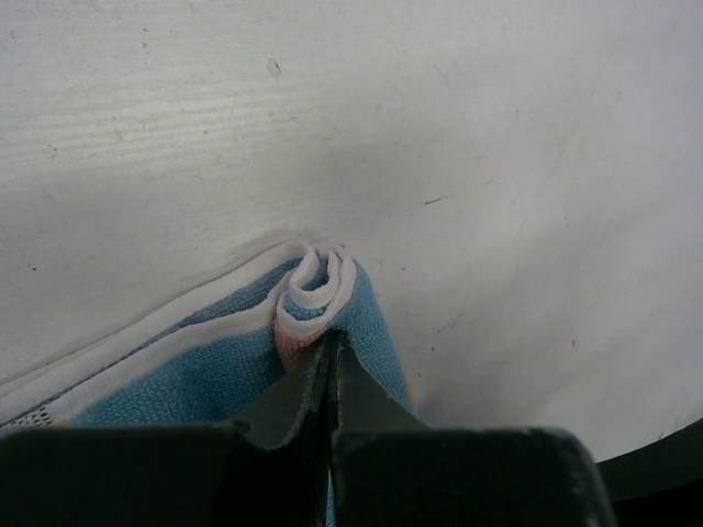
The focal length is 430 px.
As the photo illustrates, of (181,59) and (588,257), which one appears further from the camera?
(588,257)

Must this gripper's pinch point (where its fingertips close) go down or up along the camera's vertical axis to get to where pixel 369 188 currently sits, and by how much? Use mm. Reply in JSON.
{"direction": "up", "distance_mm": 54}

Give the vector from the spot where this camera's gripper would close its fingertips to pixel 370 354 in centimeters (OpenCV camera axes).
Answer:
(1.2, 0.6, 0.2)

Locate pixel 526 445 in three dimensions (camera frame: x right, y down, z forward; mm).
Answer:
(13, 14, 33)

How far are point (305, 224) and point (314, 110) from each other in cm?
3.9

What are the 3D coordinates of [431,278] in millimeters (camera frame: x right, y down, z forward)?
(31, 5, 185)

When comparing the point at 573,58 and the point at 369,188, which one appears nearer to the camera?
the point at 369,188

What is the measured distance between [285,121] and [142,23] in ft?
0.155

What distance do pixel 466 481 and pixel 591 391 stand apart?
0.286m

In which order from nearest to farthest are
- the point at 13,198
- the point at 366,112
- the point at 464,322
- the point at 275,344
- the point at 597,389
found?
1. the point at 13,198
2. the point at 275,344
3. the point at 366,112
4. the point at 464,322
5. the point at 597,389

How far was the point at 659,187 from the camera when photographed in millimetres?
284

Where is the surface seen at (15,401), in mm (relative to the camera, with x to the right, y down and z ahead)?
(-91, 36, 112)

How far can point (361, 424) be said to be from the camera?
0.075 metres

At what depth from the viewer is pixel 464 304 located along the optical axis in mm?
199

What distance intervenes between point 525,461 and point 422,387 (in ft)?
0.541

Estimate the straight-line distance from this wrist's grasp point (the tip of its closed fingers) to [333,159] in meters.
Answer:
0.063

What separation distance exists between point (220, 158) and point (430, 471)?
122 mm

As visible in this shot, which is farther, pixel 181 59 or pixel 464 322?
pixel 464 322

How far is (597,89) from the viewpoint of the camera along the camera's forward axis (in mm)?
233

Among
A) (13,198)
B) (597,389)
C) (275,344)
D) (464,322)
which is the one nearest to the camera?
(13,198)

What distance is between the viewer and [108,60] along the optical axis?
11.4 centimetres

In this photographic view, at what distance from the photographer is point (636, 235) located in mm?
275

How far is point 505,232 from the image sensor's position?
207 mm

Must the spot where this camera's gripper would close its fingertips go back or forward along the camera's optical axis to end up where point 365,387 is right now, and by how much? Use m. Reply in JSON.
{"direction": "back", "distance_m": 0.053}

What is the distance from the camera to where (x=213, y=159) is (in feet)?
0.432

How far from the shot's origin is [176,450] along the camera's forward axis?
32 millimetres

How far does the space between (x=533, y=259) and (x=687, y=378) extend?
0.243 meters
